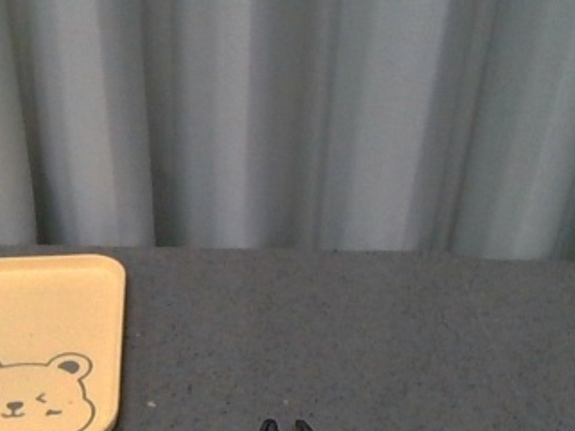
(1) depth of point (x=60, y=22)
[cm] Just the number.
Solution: 57.0
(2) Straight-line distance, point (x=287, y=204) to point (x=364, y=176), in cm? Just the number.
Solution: 7.8
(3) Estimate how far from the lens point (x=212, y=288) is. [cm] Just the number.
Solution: 61.1
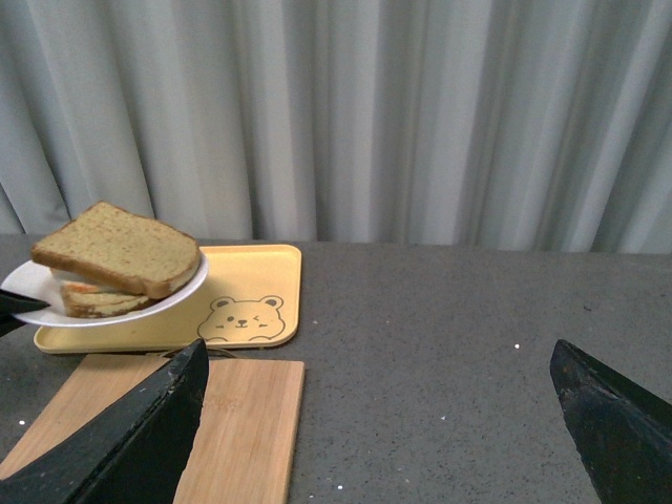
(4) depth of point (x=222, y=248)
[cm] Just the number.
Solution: 69.1
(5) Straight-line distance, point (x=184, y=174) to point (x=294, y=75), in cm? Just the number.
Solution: 23.3
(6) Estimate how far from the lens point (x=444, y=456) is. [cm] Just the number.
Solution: 37.1
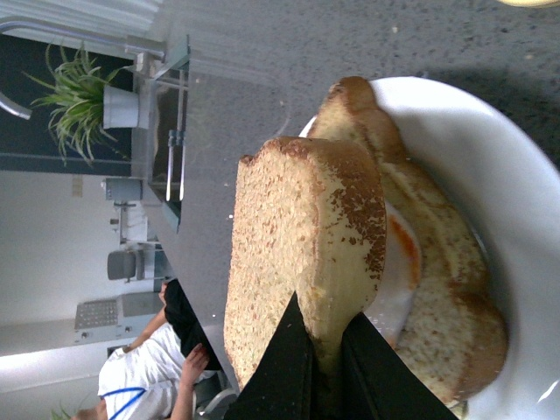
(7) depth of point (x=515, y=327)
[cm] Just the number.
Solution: 10.9
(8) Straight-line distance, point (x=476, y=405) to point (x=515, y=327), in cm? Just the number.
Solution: 3.4
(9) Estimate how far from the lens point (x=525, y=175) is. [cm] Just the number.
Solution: 9.6
